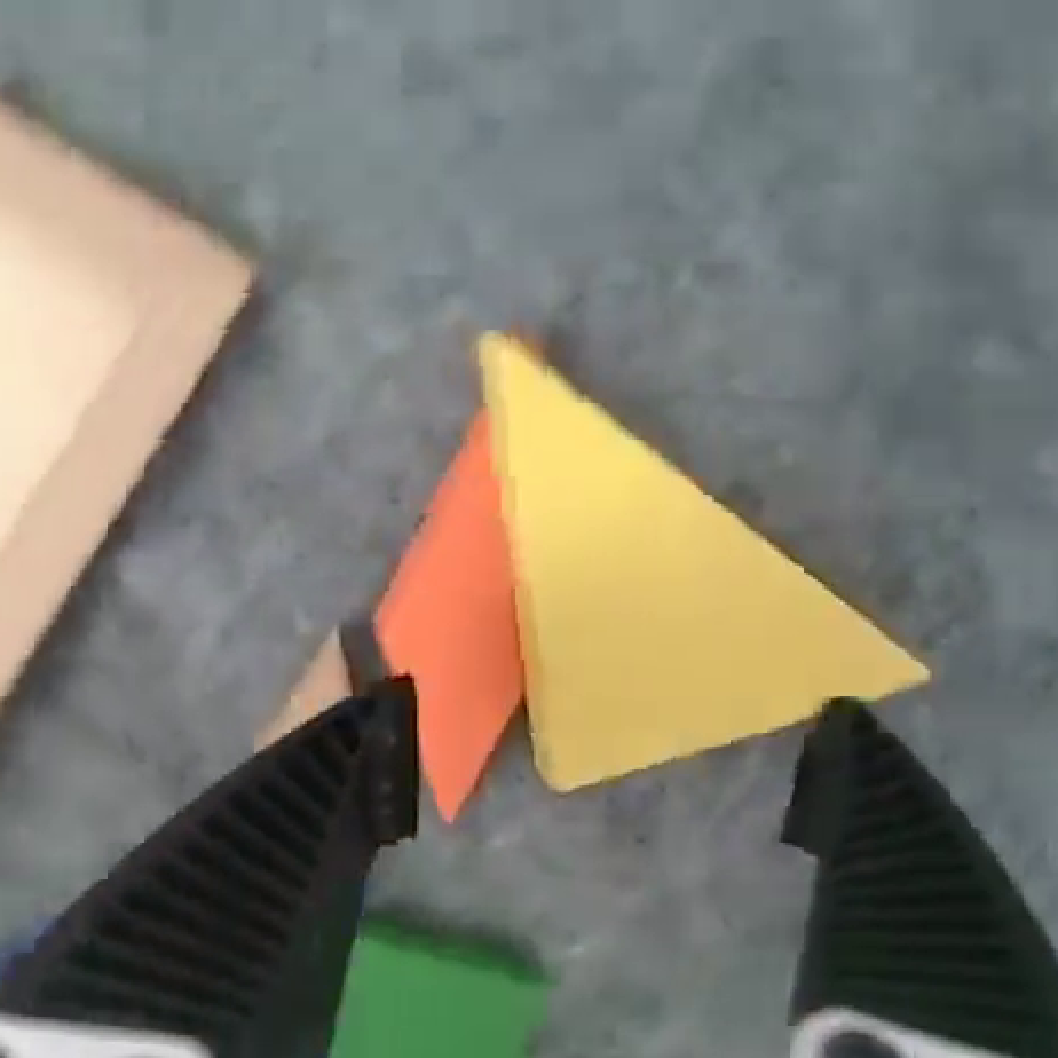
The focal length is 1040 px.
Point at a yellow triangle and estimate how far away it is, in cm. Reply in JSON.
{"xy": [674, 635], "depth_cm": 15.8}
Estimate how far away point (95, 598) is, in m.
0.153
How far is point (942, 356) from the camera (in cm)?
16.9
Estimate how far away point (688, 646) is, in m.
0.159
